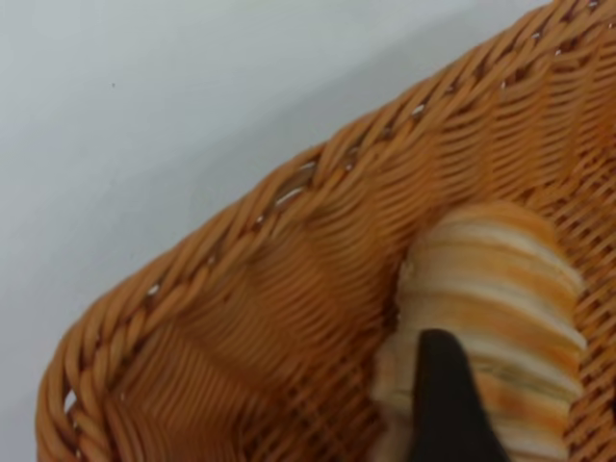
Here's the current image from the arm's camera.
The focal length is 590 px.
Q: How far does the spot at pixel <40, 151> lie from the point of view of this shot?
(A) 40.8 centimetres
(B) 22.1 centimetres
A: B
Q: What is the Euclidean distance between the spot at pixel <73, 211> and the spot at pixel <98, 36>?
(A) 8.7 centimetres
(B) 17.9 centimetres
A: A
Q: What is the depth value of the spot at pixel <289, 145>?
(A) 9.9 centimetres
(B) 36.3 centimetres
(C) 23.6 centimetres
(D) 15.3 centimetres
A: C
Q: Is the spot at pixel <208, 205> nearer to the point the photo was taken from than the spot at pixel <98, 36>?
(A) Yes
(B) No
A: A
Q: Tell me if the spot at pixel <73, 211> is beyond 9 centimetres from the camera.
(A) No
(B) Yes
A: B
Q: Quick one: depth of the spot at pixel <286, 125>?
(A) 24.1 centimetres
(B) 7.3 centimetres
(C) 16.1 centimetres
(D) 10.8 centimetres
A: A
Q: From where this photo was taken, how far away is the spot at pixel <243, 177>?
(A) 45.7 centimetres
(B) 22.6 centimetres
A: B
